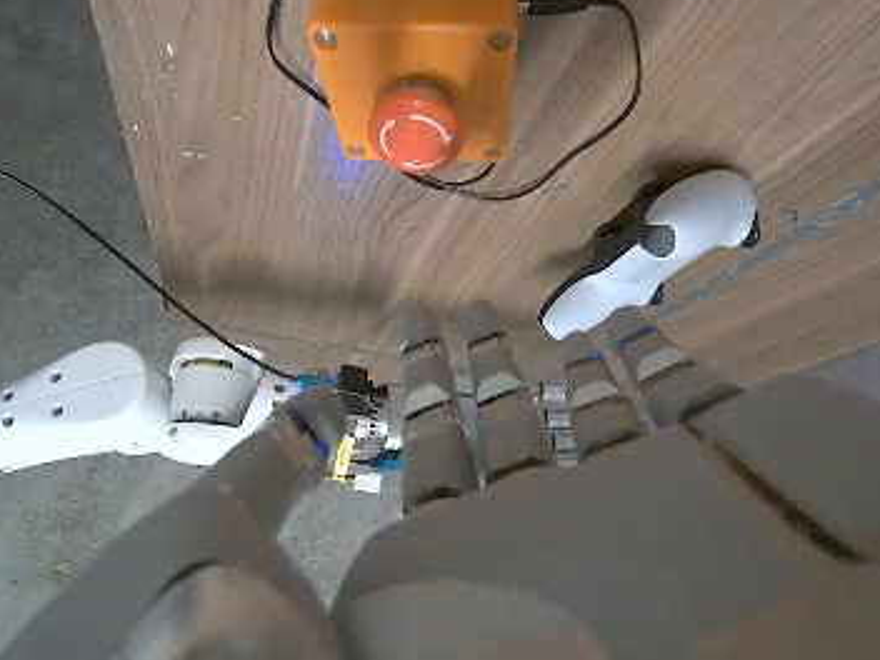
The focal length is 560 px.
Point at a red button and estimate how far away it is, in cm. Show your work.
Pixel: (416, 128)
Endpoints: (371, 130), (461, 130)
Span in the image = 461 − 371 = 90 px
Physical span ≈ 3.6 cm
Depth = focal length × physical span / span in the image = 560 × 3.6 / 90 = 22.4 cm
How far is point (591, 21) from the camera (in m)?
0.270
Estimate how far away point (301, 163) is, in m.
0.379
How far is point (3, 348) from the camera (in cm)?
79.3
